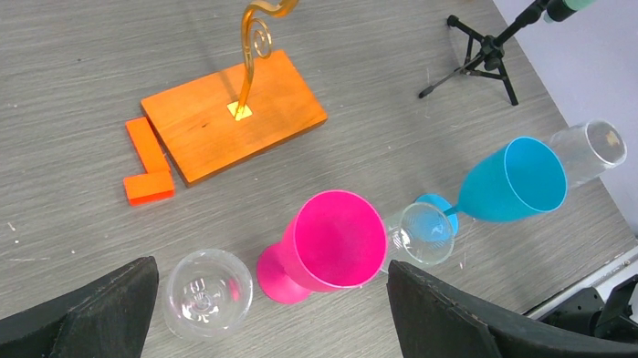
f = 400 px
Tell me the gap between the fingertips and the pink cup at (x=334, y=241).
0.255 meters

